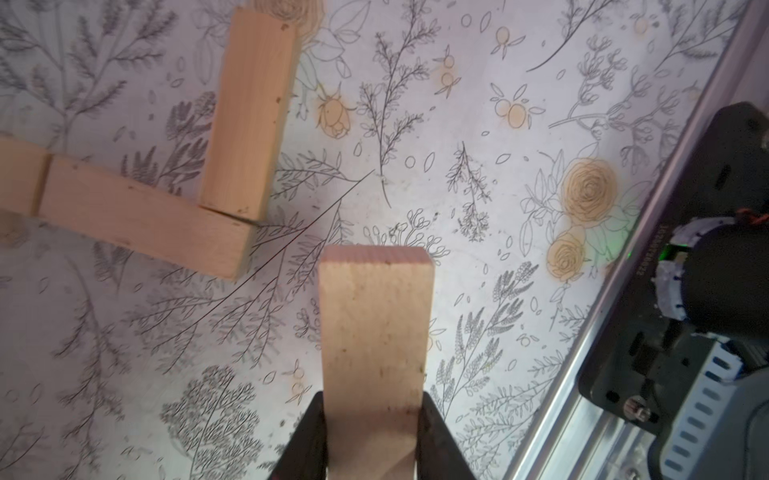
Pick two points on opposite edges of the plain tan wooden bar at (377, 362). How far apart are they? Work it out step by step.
Physical size ≈ 2.8 cm
Opposite edges: (322, 362), (425, 362)
Apparent size = 425 − 322 = 103 px
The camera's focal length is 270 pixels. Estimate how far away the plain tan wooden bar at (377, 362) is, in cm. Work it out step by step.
Depth = focal length × physical size ÷ apparent size = 270 × 2.8 ÷ 103 = 7.3 cm
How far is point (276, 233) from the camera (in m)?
0.145
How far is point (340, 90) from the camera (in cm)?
14.1
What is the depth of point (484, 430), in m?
0.175
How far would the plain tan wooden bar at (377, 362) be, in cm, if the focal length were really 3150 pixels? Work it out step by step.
Depth = focal length × physical size ÷ apparent size = 3150 × 2.8 ÷ 103 = 85.6 cm
